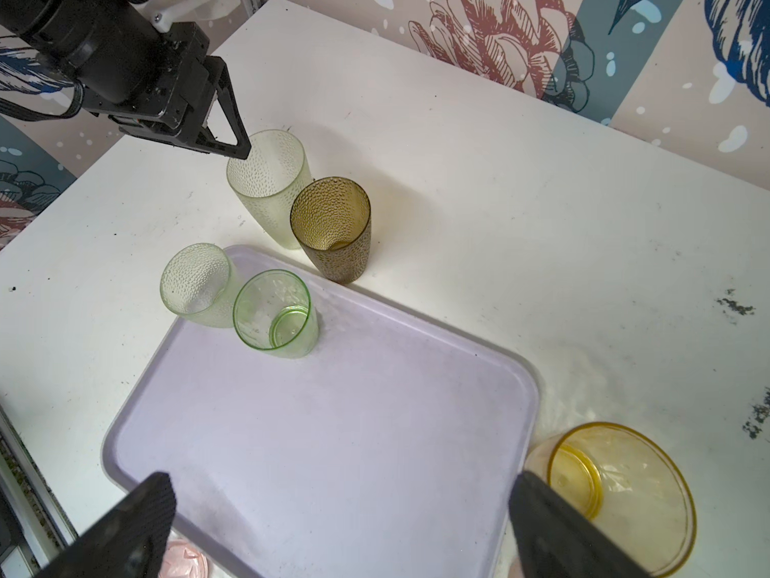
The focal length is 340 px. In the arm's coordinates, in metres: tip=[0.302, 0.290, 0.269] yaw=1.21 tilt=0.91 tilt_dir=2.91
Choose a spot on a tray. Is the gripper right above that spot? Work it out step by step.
Tray: pixel (341, 462)
Going straight down, the gripper lands at: (384, 468)
Offset right in the image ≈ -0.040 m
Offset up in the image ≈ 0.005 m
Image right, in the arm's axes = (cos(yaw), sin(yaw)) = (cos(1.21), sin(1.21)) = (0.353, 0.936)
Image up, in the arm's axes = (-sin(yaw), cos(yaw)) = (-0.936, 0.353)
Move = offset right · image right + offset up · image up = -0.040 · (0.353, 0.936) + 0.005 · (-0.936, 0.353) = (-0.019, -0.036) m
Target = tip + move = (0.302, 0.290) + (-0.019, -0.036) = (0.283, 0.254) m
Distance to move = √((-0.019)² + (-0.036)²) = 0.041 m
Lined up (within 0.02 m)? 0.041 ≥ 0.02, so no
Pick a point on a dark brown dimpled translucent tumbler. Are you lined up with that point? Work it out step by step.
Dark brown dimpled translucent tumbler: pixel (331, 207)
Going straight down, the gripper lands at: (384, 468)
Offset right in the image ≈ -0.037 m
Offset up in the image ≈ 0.235 m
Image right, in the arm's axes = (cos(yaw), sin(yaw)) = (cos(1.21), sin(1.21)) = (0.353, 0.936)
Image up, in the arm's axes = (-sin(yaw), cos(yaw)) = (-0.936, 0.353)
Move = offset right · image right + offset up · image up = -0.037 · (0.353, 0.936) + 0.235 · (-0.936, 0.353) = (-0.233, 0.048) m
Target = tip + move = (0.302, 0.290) + (-0.233, 0.048) = (0.069, 0.338) m
Distance to move = √((-0.233)² + 0.048²) = 0.238 m
Lined up (within 0.02 m)? 0.238 ≥ 0.02, so no
